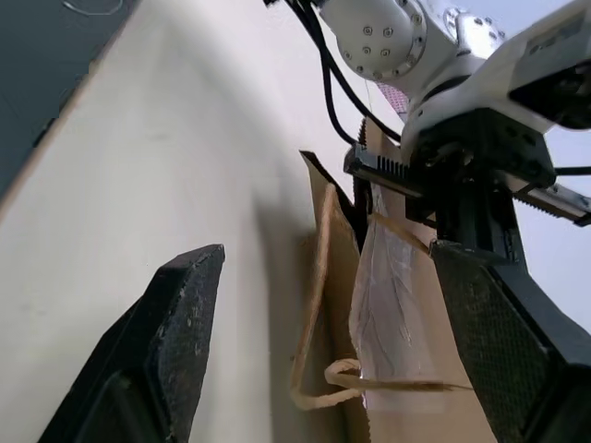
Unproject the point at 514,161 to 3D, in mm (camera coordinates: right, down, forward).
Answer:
(92, -24, 149)

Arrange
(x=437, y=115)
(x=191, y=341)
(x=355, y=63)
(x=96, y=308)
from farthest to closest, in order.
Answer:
(x=355, y=63) > (x=437, y=115) > (x=96, y=308) > (x=191, y=341)

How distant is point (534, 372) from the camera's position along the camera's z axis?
60mm

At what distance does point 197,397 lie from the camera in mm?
75

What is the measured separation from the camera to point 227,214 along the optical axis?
20.4 centimetres

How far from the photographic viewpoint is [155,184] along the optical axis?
0.577 ft

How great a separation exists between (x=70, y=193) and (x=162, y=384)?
11.1 cm

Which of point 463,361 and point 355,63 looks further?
point 355,63

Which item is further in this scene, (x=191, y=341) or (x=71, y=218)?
(x=71, y=218)

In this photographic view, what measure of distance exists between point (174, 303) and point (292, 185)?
0.695ft

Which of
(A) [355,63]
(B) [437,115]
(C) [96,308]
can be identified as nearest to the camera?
(C) [96,308]

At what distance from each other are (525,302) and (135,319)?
0.071m

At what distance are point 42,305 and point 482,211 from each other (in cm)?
16.8

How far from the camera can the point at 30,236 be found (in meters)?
0.124

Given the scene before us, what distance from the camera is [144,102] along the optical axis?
19.3 cm

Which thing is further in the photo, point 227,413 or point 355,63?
point 355,63

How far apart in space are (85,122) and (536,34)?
190 millimetres

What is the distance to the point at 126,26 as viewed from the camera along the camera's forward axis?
0.208 m

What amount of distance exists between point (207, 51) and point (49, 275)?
0.200m

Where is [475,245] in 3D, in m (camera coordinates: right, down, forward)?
(0.074, 0.010, 0.146)

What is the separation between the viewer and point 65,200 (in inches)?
5.48

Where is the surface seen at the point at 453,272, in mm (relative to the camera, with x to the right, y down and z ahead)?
(40, 13, 90)

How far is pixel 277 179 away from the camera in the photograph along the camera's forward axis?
0.262m
